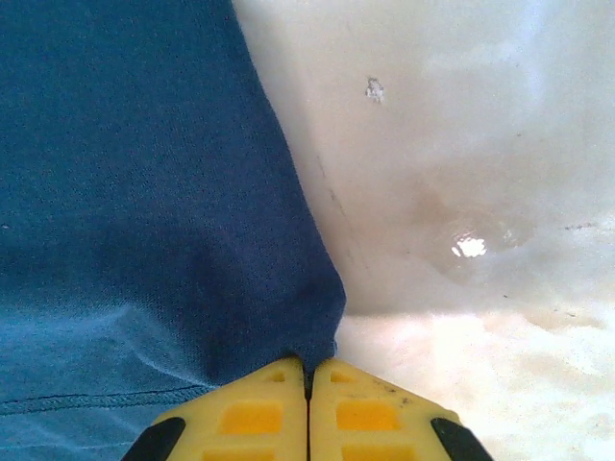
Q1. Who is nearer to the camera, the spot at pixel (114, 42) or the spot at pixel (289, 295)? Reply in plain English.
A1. The spot at pixel (114, 42) is in front.

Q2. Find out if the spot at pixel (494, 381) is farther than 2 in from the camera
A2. yes

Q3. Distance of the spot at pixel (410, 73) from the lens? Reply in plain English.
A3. The depth is 3.3 in.

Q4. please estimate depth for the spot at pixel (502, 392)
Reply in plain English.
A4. I'd say 4.5 in.

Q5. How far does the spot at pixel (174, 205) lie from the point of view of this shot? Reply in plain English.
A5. I'd say 3.8 in.

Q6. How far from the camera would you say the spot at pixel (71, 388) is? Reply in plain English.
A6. 5.1 in or so.

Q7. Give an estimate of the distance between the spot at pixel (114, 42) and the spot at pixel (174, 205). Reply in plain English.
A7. Best guess: 1.5 in.

